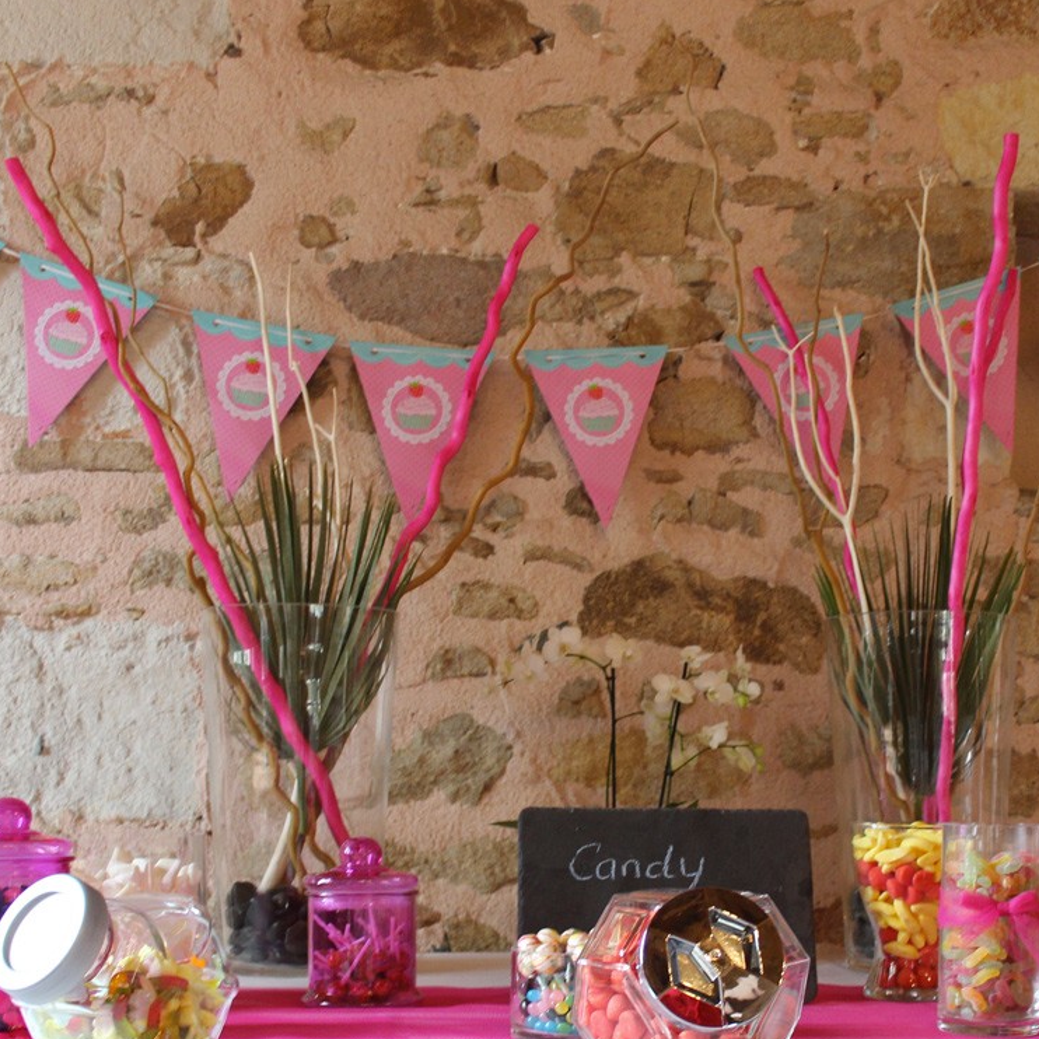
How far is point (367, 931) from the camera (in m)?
1.516
